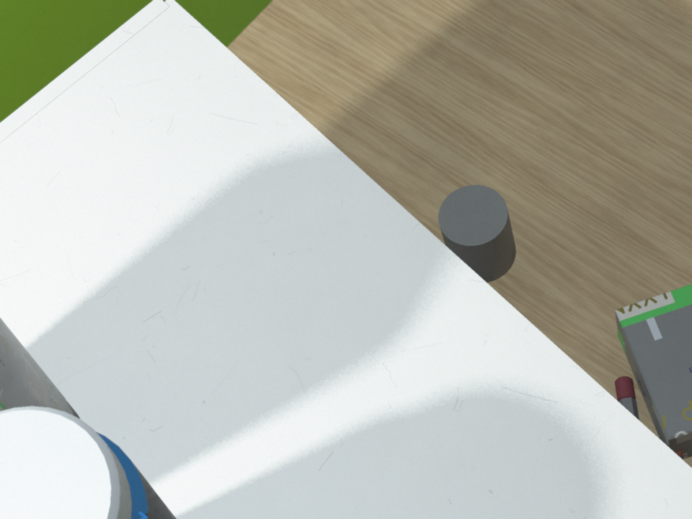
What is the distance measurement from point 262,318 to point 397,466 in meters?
0.078

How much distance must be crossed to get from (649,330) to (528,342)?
0.760ft

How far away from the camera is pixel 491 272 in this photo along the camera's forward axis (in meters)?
0.887

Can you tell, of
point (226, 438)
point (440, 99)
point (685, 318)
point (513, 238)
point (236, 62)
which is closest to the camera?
point (226, 438)

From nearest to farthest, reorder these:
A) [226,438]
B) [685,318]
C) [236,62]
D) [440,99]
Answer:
[226,438] → [236,62] → [685,318] → [440,99]

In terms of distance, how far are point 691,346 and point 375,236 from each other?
23.8 cm

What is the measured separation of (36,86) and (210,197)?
0.800 metres

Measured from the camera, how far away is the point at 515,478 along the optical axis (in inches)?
23.32

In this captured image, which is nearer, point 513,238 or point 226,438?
point 226,438

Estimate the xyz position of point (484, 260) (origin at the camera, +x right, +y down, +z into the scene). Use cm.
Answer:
(6.9, 0.1, 87.5)

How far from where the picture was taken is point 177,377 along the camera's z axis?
2.081 feet

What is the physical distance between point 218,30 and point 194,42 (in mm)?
893

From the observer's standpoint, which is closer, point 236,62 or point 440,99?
point 236,62

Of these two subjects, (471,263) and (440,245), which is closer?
(440,245)

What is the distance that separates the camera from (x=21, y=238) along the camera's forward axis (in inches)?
26.58

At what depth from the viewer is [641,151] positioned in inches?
36.01

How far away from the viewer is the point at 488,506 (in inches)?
23.21

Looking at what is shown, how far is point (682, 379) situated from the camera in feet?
2.683

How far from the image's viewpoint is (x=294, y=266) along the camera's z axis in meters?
0.647

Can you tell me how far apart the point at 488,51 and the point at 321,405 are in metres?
0.391

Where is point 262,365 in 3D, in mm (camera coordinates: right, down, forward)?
(-30, 38, 630)

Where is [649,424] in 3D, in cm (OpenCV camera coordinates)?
(14.5, 7.9, 84.3)

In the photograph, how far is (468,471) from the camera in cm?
59.7
